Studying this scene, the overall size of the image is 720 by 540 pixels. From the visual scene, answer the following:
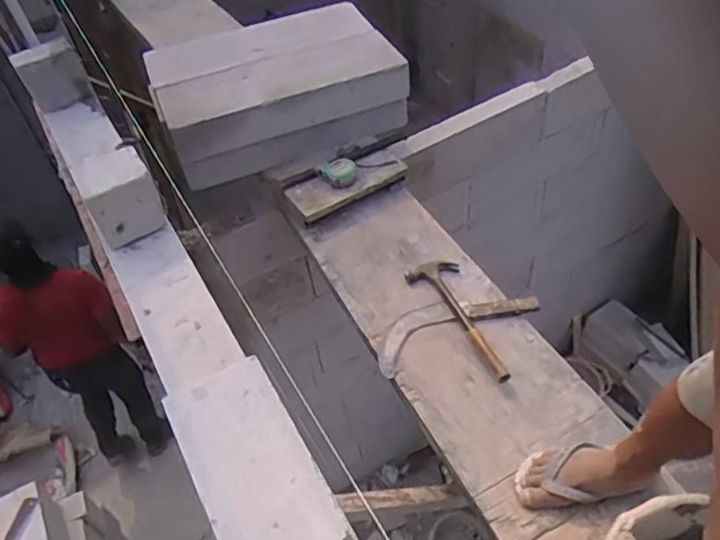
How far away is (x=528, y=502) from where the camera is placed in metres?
1.05

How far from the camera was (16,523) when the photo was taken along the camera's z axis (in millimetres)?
2182

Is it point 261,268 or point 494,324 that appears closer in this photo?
point 494,324

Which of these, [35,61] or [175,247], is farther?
[35,61]

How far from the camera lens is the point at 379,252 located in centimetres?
149.2

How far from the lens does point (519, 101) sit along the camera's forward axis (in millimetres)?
2001

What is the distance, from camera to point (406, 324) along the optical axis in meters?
1.34

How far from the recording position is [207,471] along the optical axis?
558mm

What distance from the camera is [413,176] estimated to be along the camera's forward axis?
6.709 feet

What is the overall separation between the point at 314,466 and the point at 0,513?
2.12 metres

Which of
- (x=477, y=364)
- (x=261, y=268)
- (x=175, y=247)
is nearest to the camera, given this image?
(x=175, y=247)

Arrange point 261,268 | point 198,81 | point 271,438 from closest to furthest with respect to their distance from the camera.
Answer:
1. point 271,438
2. point 198,81
3. point 261,268

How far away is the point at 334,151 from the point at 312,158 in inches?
2.73

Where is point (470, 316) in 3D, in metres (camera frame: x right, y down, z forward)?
(0.233, 0.099, 1.313)

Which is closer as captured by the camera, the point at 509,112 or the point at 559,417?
the point at 559,417

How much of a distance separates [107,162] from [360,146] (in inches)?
36.07

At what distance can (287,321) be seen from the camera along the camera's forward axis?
2106 millimetres

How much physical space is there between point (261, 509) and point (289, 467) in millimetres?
41

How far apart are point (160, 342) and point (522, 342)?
2.445 ft

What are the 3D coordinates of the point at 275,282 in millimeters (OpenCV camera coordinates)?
(-261, 40, 1942)

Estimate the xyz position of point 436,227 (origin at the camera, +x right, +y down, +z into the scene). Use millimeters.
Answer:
(193, -108, 1571)

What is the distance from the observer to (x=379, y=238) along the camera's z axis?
59.68 inches

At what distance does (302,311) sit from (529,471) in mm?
1172
